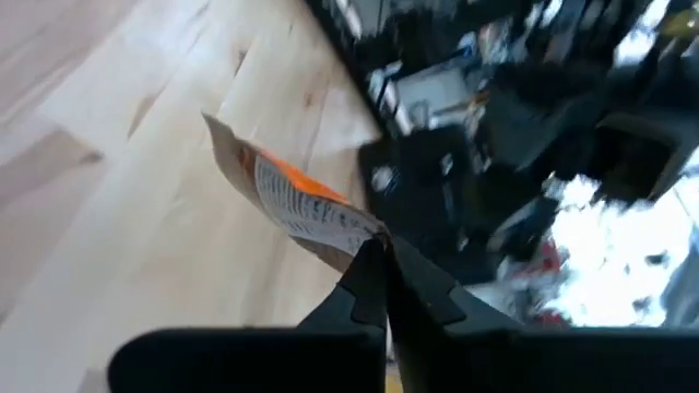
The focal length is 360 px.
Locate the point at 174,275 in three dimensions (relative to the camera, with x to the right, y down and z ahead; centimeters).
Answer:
(-11.5, 5.3, 23.2)

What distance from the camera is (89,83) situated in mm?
206

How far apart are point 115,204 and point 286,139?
205 millimetres

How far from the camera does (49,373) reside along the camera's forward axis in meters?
0.16

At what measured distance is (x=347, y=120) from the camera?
0.55m

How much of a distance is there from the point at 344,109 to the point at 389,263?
48.9 cm

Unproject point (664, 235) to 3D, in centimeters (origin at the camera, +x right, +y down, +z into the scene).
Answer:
(332.0, 41.7, 366.4)

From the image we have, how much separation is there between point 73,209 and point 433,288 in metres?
0.20

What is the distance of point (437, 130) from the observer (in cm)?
50.1

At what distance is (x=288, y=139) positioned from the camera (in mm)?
392

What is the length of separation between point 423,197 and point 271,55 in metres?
0.27

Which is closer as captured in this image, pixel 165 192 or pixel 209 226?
pixel 165 192

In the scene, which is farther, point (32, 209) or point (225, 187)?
point (225, 187)

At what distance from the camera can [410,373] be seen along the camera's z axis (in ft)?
0.24

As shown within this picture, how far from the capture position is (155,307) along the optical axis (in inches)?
8.48

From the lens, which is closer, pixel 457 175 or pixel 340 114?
pixel 457 175

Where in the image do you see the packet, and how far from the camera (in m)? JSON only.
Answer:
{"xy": [352, 237], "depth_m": 0.116}

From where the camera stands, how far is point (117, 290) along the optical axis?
0.650ft
